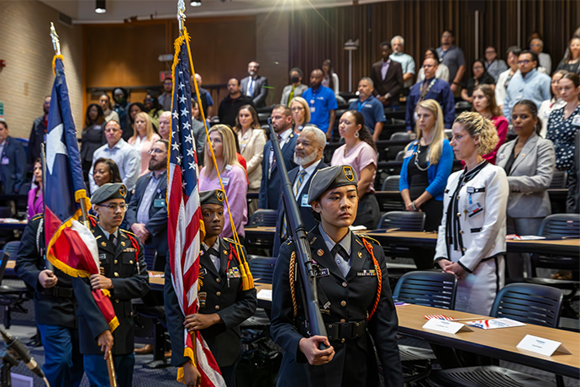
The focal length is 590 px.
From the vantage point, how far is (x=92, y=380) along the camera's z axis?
10.5 ft

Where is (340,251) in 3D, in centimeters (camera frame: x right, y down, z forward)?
(18, 21, 216)

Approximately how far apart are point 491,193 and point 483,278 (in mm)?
487

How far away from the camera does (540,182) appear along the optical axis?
4.63 metres

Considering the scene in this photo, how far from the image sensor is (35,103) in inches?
510

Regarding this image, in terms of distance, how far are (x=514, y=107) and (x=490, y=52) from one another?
21.9 feet

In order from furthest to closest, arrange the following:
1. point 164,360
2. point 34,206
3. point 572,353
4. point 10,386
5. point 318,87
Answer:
1. point 318,87
2. point 34,206
3. point 164,360
4. point 572,353
5. point 10,386

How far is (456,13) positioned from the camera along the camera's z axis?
1375 centimetres

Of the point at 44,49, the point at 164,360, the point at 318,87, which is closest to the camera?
the point at 164,360

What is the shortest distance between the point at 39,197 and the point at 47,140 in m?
2.62

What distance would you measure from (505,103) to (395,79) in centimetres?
235

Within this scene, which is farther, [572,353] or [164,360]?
[164,360]

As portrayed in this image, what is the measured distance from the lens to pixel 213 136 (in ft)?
15.8

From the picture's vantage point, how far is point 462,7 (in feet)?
45.1

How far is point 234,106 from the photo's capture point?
941 centimetres

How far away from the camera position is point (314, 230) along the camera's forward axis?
223 centimetres

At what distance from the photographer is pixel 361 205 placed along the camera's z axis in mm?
5254

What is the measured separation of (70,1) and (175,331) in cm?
1330

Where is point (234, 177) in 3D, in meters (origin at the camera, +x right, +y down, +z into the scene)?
(-0.45, -0.13, 4.71)

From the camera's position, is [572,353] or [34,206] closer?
[572,353]

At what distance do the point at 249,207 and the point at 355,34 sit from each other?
9.12 meters

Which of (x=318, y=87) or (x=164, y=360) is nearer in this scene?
(x=164, y=360)

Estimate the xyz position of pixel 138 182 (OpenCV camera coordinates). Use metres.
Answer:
(-1.35, -0.10, 5.25)
